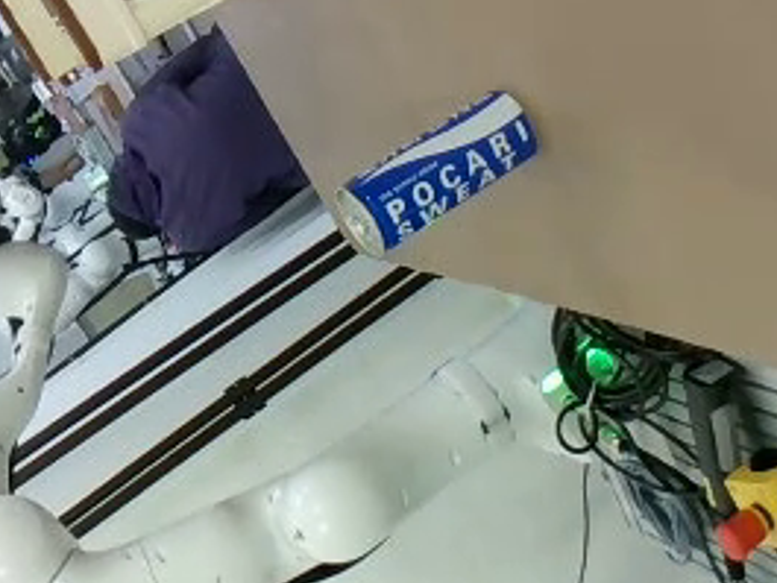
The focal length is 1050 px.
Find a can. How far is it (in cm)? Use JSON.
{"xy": [479, 145], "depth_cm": 66.4}
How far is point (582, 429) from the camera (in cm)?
109.1
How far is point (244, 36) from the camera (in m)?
1.095
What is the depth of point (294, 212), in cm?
232.8
